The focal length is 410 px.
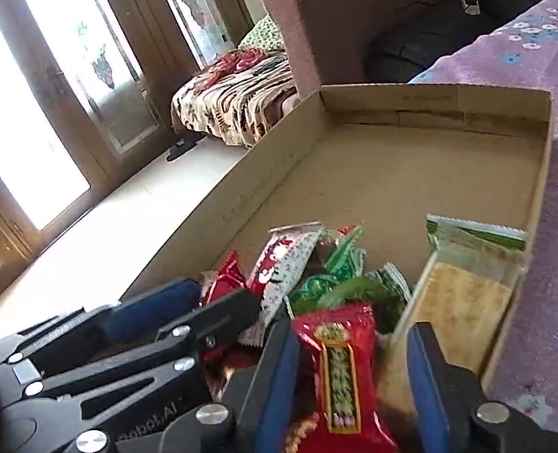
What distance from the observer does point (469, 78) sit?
0.35 meters

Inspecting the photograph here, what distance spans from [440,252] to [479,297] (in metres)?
0.03

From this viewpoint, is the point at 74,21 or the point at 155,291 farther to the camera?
the point at 74,21

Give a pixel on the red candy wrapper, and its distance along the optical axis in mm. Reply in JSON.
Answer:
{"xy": [345, 391], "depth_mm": 134}

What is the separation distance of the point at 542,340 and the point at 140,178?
287.1 centimetres

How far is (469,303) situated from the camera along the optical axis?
0.15m

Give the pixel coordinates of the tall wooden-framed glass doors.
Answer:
(20, 96)

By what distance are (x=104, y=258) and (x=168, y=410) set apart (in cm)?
222.4

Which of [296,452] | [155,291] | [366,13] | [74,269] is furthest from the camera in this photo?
[74,269]

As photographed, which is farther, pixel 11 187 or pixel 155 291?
pixel 11 187

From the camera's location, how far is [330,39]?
124.6cm

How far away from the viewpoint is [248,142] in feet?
6.39

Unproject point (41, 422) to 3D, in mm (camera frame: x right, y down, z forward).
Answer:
(-72, 55, 96)

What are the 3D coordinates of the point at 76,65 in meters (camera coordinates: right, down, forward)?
(-1.492, -1.116, 2.527)

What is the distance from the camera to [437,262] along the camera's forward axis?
0.16 metres

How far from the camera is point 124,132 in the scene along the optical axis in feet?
9.47

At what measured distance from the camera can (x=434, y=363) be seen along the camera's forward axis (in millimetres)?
90

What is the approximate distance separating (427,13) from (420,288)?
1.51m

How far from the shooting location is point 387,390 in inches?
5.70
